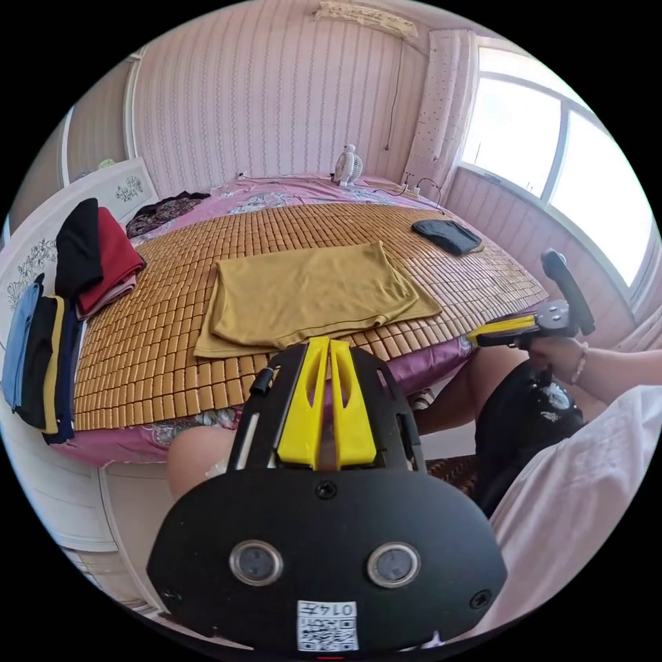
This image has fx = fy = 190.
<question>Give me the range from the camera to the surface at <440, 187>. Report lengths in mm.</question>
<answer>approximately 1679 millimeters</answer>
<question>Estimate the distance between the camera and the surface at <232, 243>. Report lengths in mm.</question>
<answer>approximately 679 millimeters</answer>
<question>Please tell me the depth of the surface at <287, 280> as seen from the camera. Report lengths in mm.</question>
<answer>approximately 544 millimeters</answer>
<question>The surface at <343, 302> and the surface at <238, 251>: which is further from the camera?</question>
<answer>the surface at <238, 251></answer>
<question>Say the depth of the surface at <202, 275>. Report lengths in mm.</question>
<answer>approximately 543 millimeters</answer>
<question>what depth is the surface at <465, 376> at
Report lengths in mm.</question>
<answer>approximately 552 millimeters</answer>
